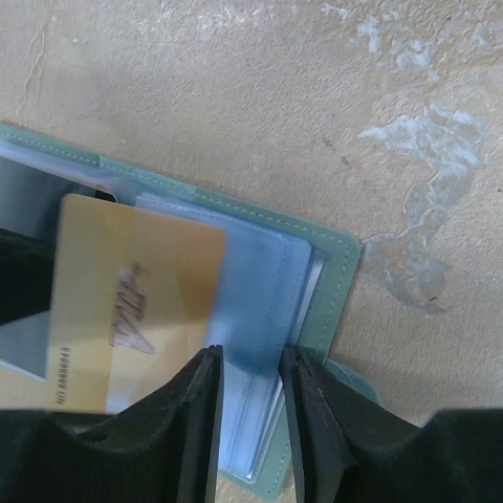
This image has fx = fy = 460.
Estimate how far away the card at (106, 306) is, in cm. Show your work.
Physical size ≈ 5.4 cm
Edge pixels: (52, 300), (207, 319)
Size in pixels = √((207 - 52)² + (319 - 300)²) = 156 px
Depth = focal length · physical size / size in pixels = 460 · 5.4 / 156 = 15.9 cm
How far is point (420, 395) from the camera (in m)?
0.145
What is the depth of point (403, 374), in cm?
14.5
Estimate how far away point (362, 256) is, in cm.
14.3
